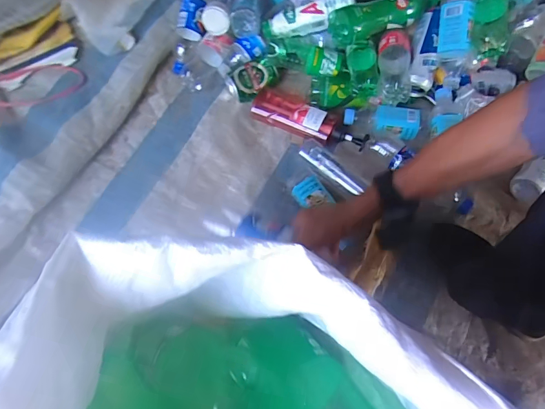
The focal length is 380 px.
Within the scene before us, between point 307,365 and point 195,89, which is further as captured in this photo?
point 195,89

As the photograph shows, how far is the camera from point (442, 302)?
64.2cm

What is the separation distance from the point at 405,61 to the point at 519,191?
0.342 meters

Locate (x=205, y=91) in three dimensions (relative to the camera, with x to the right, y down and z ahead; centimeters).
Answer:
(-15.2, -25.9, 88.3)

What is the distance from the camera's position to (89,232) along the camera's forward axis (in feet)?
2.531

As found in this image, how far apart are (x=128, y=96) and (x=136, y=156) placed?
14.6 centimetres

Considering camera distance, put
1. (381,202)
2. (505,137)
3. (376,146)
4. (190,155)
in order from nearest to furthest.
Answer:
1. (505,137)
2. (381,202)
3. (376,146)
4. (190,155)

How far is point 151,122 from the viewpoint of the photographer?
876mm

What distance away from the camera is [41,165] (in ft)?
2.576

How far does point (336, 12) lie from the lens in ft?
2.376

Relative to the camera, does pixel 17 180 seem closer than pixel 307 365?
No

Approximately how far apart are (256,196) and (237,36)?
0.358m

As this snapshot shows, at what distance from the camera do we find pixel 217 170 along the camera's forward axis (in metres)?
0.796

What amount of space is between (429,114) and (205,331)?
628 millimetres

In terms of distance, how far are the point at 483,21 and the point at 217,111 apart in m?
0.575

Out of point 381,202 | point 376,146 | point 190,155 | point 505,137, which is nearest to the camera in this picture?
point 505,137

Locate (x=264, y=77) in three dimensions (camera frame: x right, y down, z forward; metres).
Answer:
(-0.016, -0.282, 0.847)

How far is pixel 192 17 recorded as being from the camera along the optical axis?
2.883 ft

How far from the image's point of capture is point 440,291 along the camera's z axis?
0.643m

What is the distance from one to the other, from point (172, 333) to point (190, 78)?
598mm

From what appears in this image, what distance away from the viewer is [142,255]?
0.826 feet

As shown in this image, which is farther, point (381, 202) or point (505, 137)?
point (381, 202)

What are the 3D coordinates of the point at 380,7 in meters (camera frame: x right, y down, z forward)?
(0.206, -0.373, 0.707)
